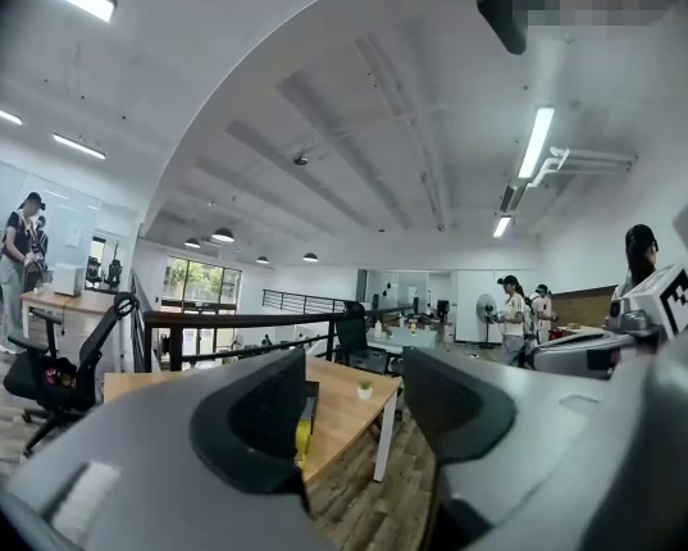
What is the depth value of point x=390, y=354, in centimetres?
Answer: I'd estimate 189 centimetres.
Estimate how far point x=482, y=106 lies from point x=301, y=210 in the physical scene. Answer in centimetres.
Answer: Just about 503 centimetres.
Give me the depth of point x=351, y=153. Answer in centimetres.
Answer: Close to 301 centimetres.
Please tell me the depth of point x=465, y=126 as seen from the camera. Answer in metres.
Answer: 1.88 metres.
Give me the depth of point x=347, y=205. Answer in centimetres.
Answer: Maybe 520 centimetres.
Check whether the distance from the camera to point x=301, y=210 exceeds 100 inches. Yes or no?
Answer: Yes.
